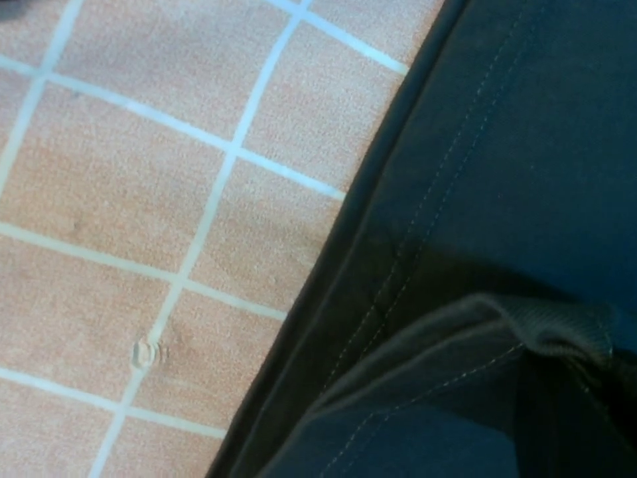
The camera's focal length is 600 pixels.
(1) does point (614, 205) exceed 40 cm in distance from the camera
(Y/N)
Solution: N
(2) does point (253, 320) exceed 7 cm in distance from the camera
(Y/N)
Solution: Y
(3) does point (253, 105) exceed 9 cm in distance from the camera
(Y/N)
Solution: Y
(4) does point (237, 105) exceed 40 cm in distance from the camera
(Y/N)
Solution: N
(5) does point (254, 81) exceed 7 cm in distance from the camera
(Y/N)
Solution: Y
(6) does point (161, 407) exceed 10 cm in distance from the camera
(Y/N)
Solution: Y
